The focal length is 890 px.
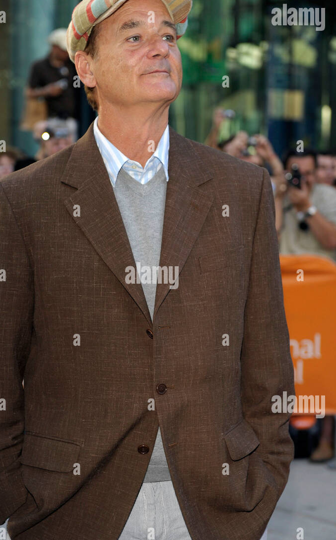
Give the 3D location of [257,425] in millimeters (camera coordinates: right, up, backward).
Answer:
(248, -432, -2469)

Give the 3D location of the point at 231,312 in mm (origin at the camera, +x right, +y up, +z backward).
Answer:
(171, -113, -2399)

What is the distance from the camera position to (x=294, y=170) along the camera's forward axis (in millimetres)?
6883

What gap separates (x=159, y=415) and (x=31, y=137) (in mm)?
11520

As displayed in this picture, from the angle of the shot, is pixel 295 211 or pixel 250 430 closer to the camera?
pixel 250 430

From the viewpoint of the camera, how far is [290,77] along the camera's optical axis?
17709 millimetres

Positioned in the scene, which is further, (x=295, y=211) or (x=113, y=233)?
(x=295, y=211)

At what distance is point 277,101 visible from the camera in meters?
17.1

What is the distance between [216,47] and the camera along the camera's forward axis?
15312mm

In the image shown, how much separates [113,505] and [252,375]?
52cm

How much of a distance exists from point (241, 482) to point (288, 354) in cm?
38

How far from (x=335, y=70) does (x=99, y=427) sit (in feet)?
58.8

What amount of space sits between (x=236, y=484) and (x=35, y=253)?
2.64 feet

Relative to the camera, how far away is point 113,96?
2393 mm

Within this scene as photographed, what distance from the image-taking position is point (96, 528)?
2295 millimetres

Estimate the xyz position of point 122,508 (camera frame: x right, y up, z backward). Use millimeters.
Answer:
(-117, -613, -2280)

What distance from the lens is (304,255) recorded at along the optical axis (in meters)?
6.65

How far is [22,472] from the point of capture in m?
2.36

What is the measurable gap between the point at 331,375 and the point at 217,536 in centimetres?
438

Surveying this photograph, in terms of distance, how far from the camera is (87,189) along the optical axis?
2.39m

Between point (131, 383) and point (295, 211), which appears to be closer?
point (131, 383)
